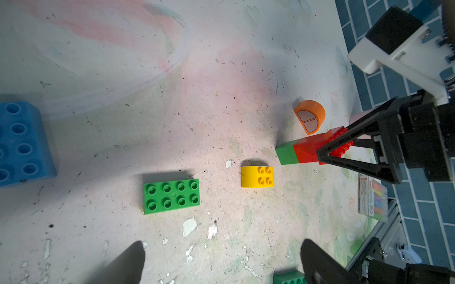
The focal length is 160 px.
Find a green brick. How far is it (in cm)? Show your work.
Position in the image: (168, 195)
Endpoints: (144, 199), (199, 194)
Span in pixels = sqrt((199 - 144)**2 + (199 - 194)**2) = 55 px
Physical span ~ 6.1 cm
Depth = focal length * physical span / span in pixels = 160 * 6.1 / 55 = 17.7 cm
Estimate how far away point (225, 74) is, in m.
0.266
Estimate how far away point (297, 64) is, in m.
0.369
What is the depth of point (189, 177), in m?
0.217
